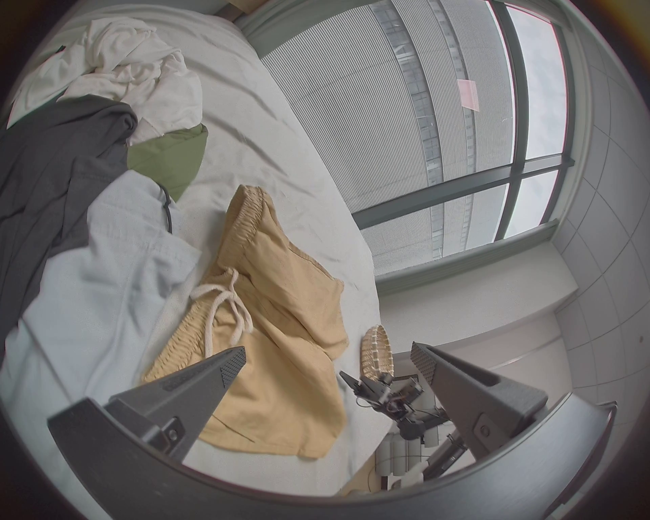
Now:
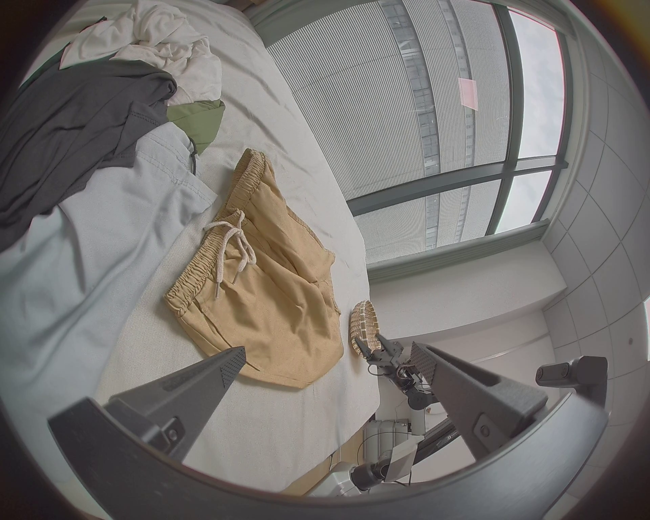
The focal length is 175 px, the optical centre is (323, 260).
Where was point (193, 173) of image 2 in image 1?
[168, 230]
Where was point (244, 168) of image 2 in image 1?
[236, 214]
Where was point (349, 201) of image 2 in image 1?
[355, 214]
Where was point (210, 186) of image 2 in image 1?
[193, 240]
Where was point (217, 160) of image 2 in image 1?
[201, 202]
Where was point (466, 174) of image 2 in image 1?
[473, 180]
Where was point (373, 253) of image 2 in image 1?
[380, 264]
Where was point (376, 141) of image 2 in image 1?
[379, 152]
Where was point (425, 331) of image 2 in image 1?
[436, 343]
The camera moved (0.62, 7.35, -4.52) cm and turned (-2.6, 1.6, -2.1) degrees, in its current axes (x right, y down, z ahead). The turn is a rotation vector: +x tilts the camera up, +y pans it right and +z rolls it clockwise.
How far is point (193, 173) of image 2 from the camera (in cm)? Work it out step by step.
Match in image 1: (168, 230)
Lens distortion: too large to triangulate
Estimated depth ≈ 19.3 cm
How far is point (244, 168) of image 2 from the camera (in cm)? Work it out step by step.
Match in image 1: (236, 214)
Lens distortion: too large to triangulate
Estimated depth ≈ 24.6 cm
